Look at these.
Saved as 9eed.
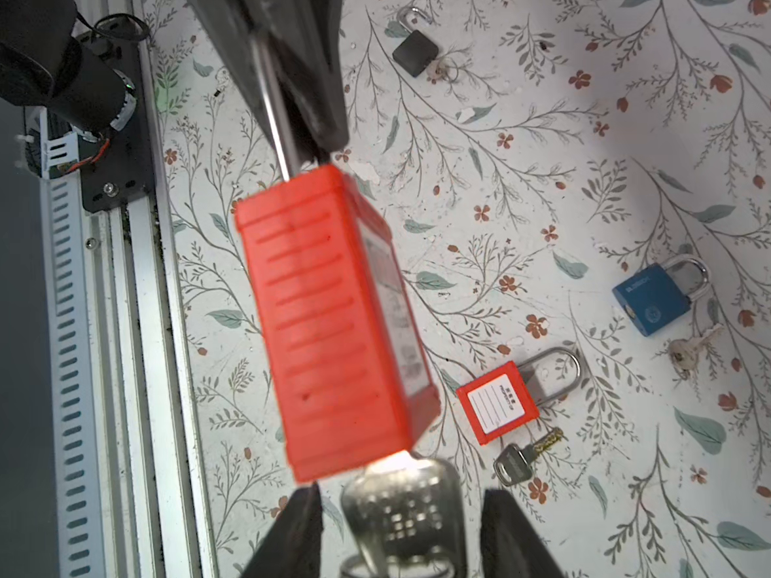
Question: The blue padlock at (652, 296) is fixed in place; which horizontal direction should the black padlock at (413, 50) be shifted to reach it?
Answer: right

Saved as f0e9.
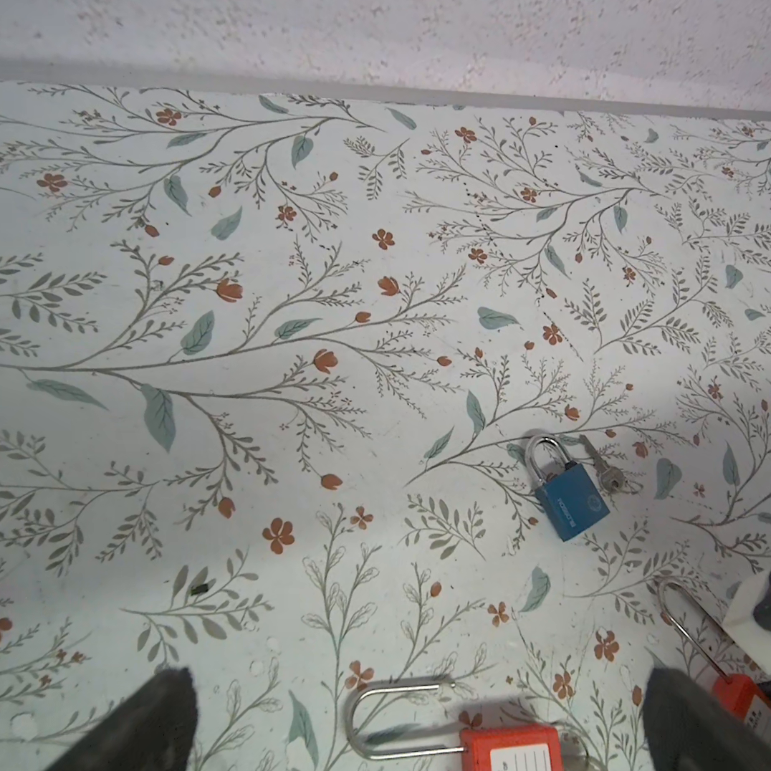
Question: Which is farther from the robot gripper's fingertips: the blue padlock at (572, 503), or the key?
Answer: key

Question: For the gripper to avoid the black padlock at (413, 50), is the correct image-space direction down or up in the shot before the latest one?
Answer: down

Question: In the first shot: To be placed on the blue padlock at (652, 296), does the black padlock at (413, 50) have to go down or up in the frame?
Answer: down

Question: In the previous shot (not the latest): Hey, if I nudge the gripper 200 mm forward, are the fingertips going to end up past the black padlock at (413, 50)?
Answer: no

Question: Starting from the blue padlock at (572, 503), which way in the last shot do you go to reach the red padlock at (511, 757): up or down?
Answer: down

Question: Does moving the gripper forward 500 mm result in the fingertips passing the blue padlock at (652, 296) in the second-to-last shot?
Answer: yes

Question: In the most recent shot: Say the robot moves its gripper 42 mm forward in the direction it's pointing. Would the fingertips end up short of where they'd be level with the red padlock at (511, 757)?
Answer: yes

